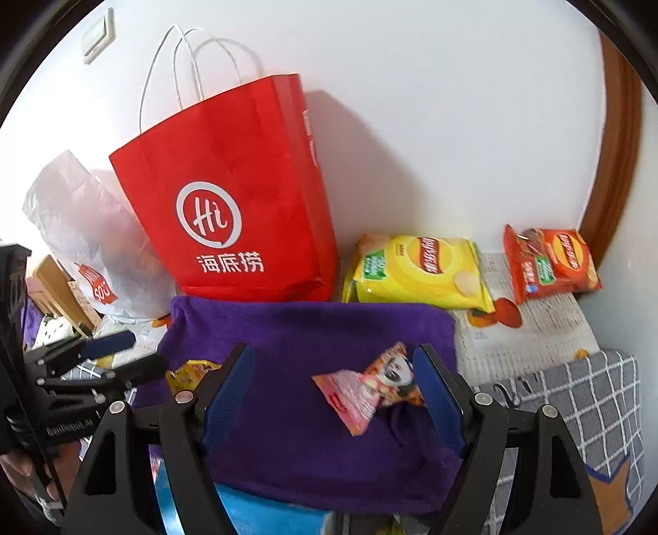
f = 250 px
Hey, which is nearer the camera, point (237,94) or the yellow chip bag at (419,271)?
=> point (237,94)
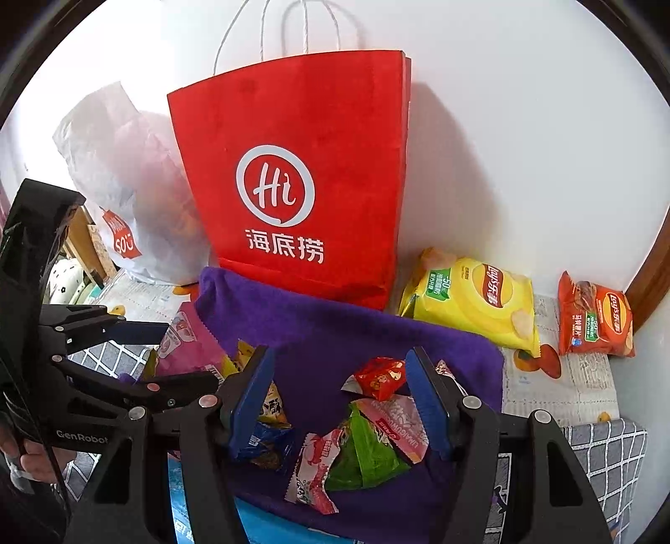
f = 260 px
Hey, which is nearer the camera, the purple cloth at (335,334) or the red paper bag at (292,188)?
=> red paper bag
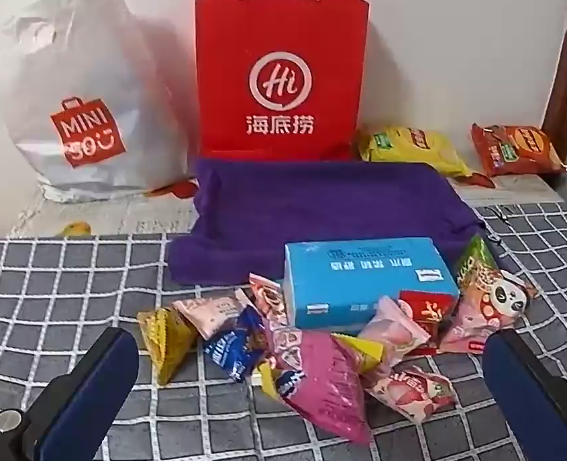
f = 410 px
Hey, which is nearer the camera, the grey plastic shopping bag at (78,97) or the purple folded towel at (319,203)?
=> grey plastic shopping bag
